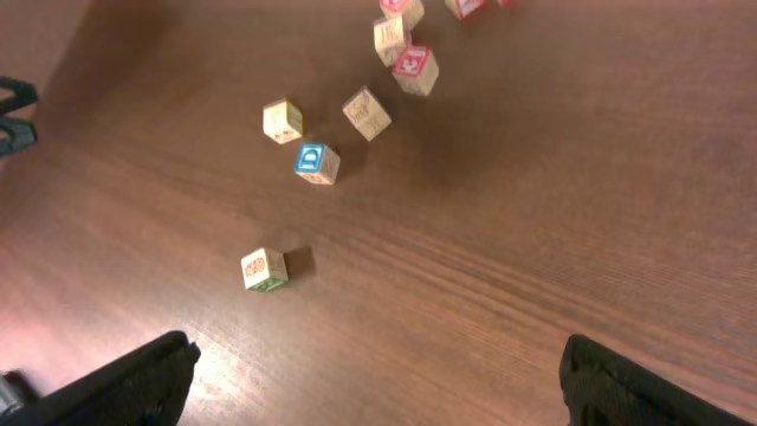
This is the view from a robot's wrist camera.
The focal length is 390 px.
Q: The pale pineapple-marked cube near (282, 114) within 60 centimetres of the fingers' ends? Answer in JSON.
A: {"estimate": true}
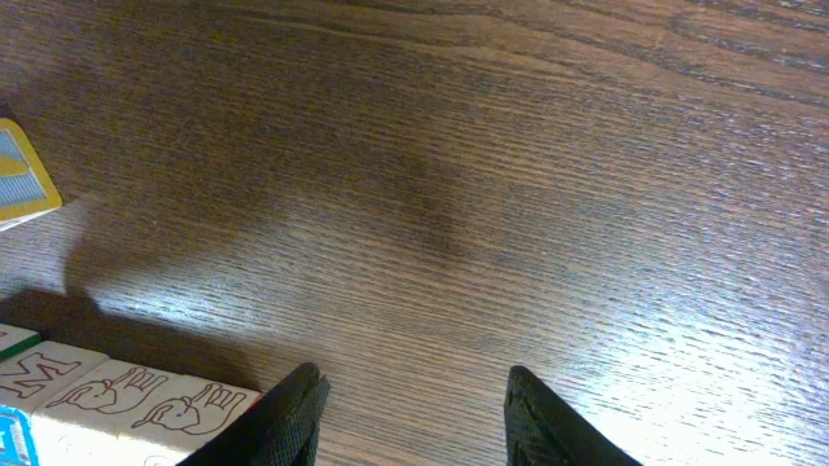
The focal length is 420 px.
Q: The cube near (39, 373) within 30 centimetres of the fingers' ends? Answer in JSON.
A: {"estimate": true}
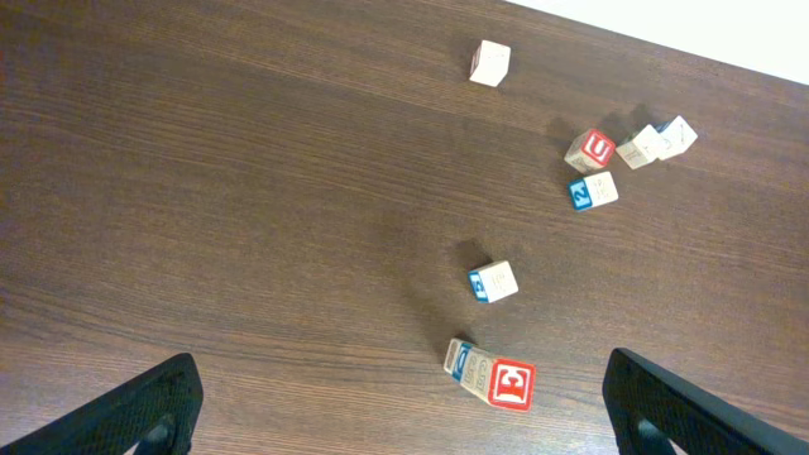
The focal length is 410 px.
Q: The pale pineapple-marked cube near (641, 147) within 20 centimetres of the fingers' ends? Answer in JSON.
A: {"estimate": false}
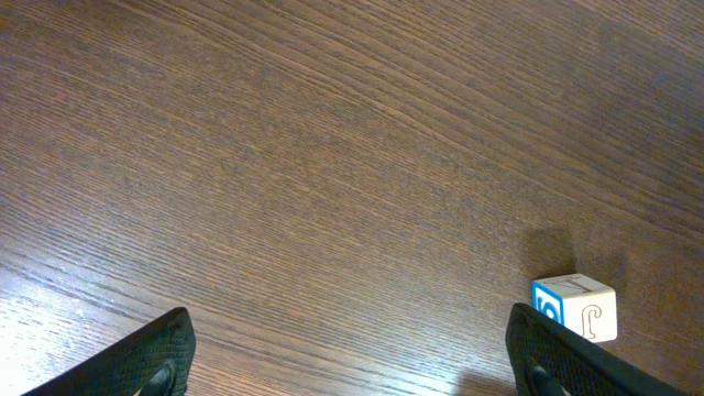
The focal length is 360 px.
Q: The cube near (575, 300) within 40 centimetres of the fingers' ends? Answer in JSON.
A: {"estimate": true}
